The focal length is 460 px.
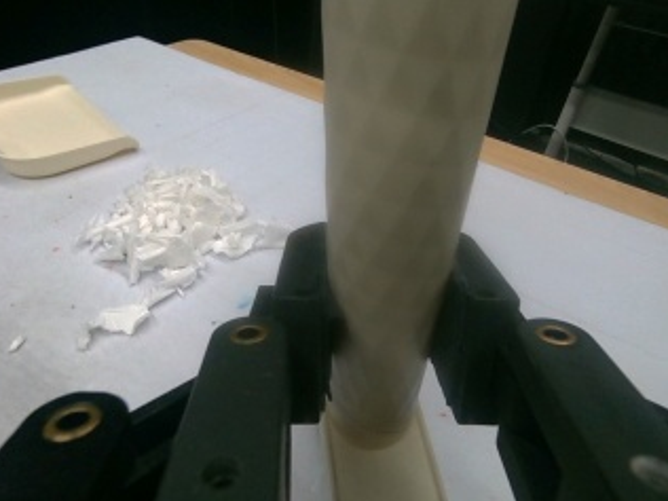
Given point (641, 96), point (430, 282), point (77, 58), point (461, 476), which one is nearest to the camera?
point (430, 282)

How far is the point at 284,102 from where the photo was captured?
510 mm

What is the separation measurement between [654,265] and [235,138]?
36.7 cm

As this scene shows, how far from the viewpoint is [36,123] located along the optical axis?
43.7 cm

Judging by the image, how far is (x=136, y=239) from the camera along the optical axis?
0.290 m

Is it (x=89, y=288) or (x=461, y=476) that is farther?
(x=89, y=288)

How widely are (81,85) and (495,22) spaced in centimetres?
56.4

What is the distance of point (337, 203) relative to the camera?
7.5 centimetres

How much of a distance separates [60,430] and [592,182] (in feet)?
1.658

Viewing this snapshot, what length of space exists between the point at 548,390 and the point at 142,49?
677 mm

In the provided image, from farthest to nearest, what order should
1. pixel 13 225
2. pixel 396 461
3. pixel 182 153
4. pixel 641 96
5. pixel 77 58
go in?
pixel 641 96 > pixel 77 58 > pixel 182 153 > pixel 13 225 > pixel 396 461

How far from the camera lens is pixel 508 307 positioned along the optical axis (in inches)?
3.02

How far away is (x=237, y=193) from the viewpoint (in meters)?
0.370

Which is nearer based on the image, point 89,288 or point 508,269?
point 89,288

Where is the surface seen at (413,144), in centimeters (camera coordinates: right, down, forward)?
(1.1, -1.5, 6.3)

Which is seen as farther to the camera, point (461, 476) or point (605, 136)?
point (605, 136)

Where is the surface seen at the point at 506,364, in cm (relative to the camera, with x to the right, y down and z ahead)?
(2.9, 1.9, 7.6)

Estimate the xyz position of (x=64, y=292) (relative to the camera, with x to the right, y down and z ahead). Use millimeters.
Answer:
(-163, 26, 278)

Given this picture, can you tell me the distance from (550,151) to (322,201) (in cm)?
143.6

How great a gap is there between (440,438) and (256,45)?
58.82 inches

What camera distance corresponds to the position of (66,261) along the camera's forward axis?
11.77 inches

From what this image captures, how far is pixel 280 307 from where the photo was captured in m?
0.078

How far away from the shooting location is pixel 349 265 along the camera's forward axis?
0.080m
